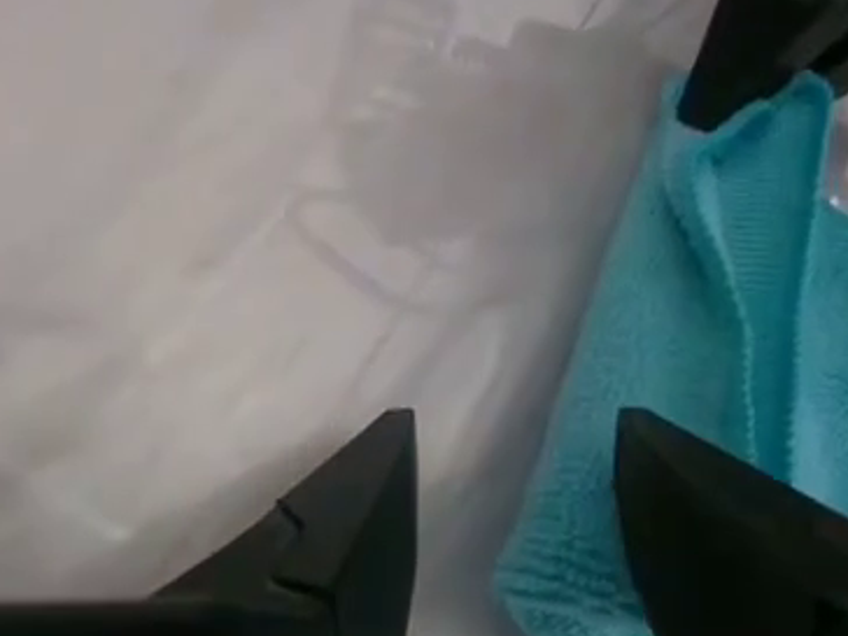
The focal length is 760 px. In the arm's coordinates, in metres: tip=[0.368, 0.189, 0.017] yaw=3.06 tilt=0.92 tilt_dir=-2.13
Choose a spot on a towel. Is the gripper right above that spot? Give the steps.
Towel: pixel (772, 327)
Spot straight below the gripper: (425, 464)
Offset right in the picture ≈ 0.079 m
Offset up in the picture ≈ 0.037 m
Picture right, in the arm's axes = (cos(yaw), sin(yaw)) = (cos(3.06), sin(3.06)) = (-0.997, 0.082)
Picture up, in the arm's axes = (-sin(yaw), cos(yaw)) = (-0.082, -0.997)
Move = offset right × picture right + offset up × picture up = 0.079 × (-0.997, 0.082) + 0.037 × (-0.082, -0.997) = (-0.082, -0.030) m
New position = tip + move = (0.368, 0.189) + (-0.082, -0.030) = (0.286, 0.159) m
Length of the move = √((-0.082)² + (-0.030)²) = 0.087 m
Lined up (within 0.02 m)? 0.087 ≥ 0.02, so no
